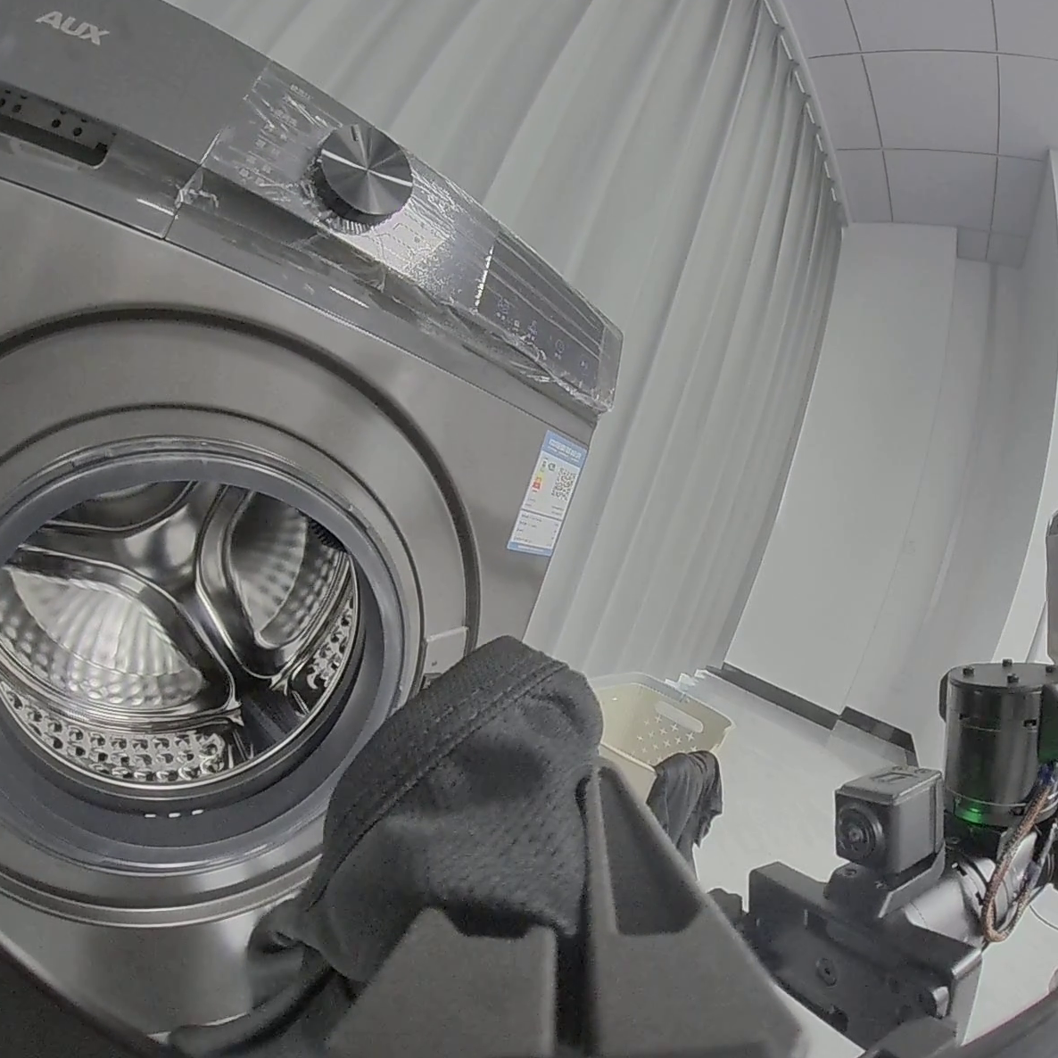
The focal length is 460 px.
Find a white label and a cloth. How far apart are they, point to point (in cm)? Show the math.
White label: pixel (561, 460), depth ≈ 44.1 cm
Cloth: pixel (686, 798), depth ≈ 61.5 cm
Difference in the image plane ≈ 51.5 cm
Depth difference = 61.5 − 44.1 = 17.4 cm
Straight-line distance = √(difference in the image plane² + depth difference²) = √(51.5² + 17.4²) = 54.4 cm
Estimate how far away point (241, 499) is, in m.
0.488
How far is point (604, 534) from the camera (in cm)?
127.0
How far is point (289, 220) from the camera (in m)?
0.207
